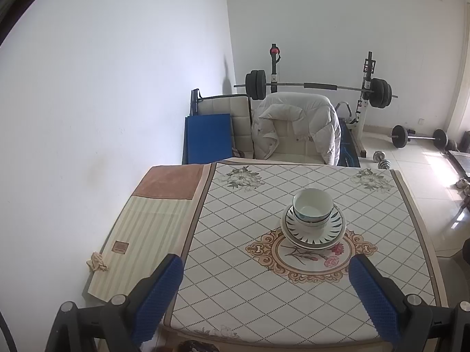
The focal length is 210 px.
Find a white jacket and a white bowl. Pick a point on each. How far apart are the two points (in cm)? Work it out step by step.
White jacket: at (311, 115), depth ≈ 122.3 cm
White bowl: at (313, 205), depth ≈ 59.3 cm
Offset in the image plane ≈ 54.5 cm
Depth offset = 122.3 - 59.3 = 63.0 cm
Straight-line distance = √(offset in the image plane² + depth offset²) = √(54.5² + 63.0²) = 83.3 cm
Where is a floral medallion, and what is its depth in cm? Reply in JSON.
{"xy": [289, 261], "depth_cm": 58.6}
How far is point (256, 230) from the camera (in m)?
0.67
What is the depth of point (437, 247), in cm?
124.6
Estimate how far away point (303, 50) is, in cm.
185.9
